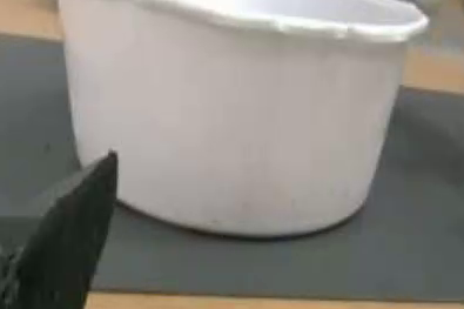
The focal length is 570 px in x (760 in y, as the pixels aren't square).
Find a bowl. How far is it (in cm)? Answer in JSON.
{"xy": [234, 94], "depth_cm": 27.9}
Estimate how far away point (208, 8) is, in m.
0.26
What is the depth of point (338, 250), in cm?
33.0
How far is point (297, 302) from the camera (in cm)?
28.8
